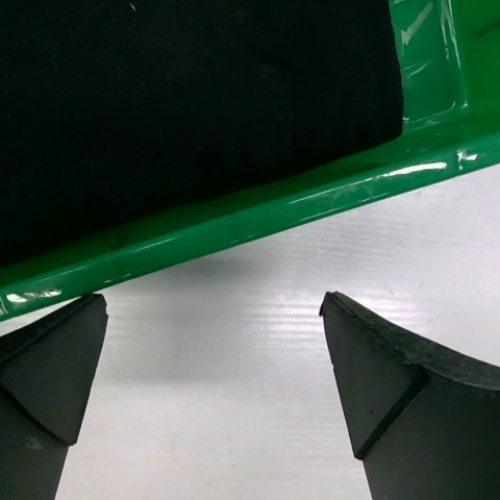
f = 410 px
Does the direction the gripper faces take it within 5 cm of the green tray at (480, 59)? (Y/N)
N

How far forward must the end effector still travel before its fingertips come level with the green tray, in centimetres? Round it.
10

